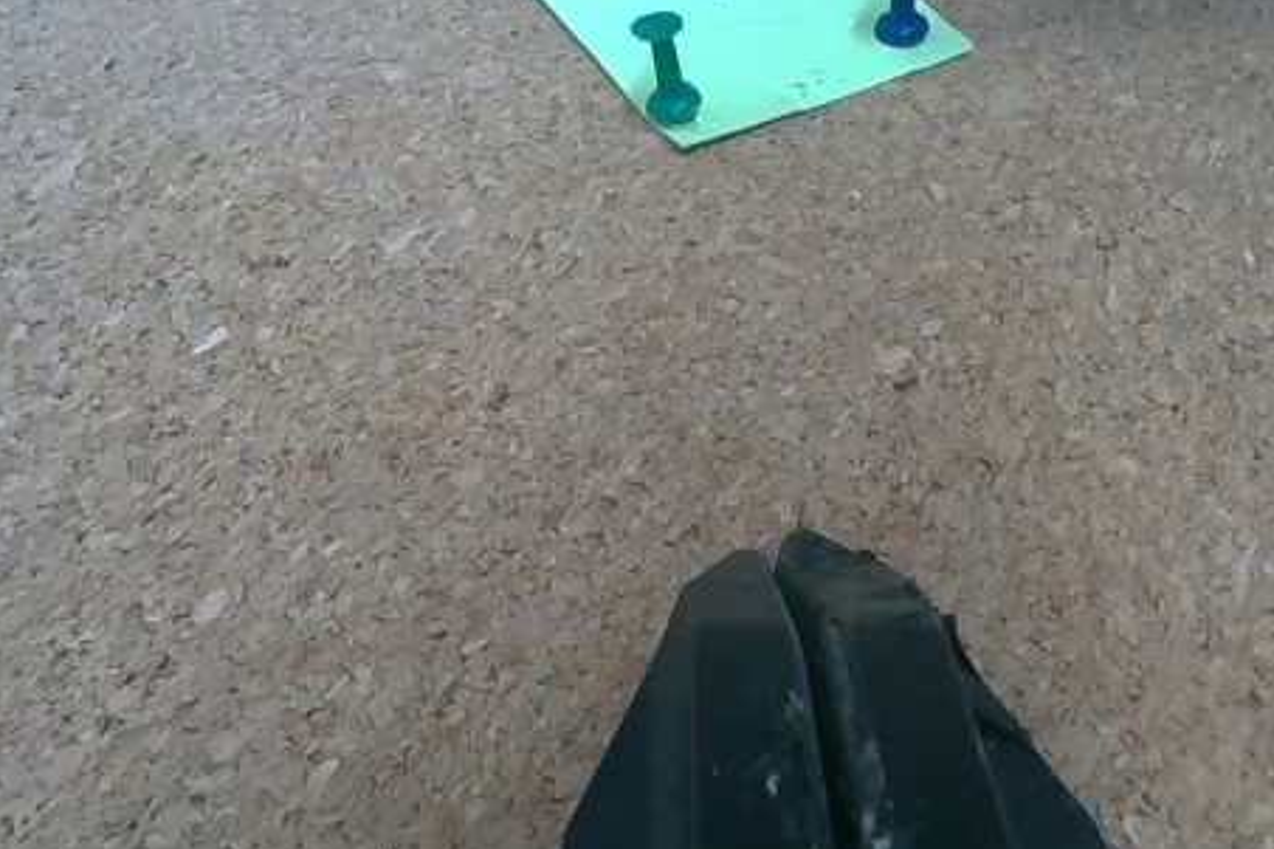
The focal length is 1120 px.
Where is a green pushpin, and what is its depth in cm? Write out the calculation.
Pixel: (675, 102)
Opposite edges: (657, 12), (676, 123)
Span in the image = sqrt((676 - 657)^2 + (123 - 12)^2) = 113 px
True span: about 1.4 cm
Distance = focal length * true span / span in the image = 1120 * 1.4 / 113 = 13.9 cm
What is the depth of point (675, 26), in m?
0.145
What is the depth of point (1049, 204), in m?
0.140
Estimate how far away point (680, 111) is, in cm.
14.9
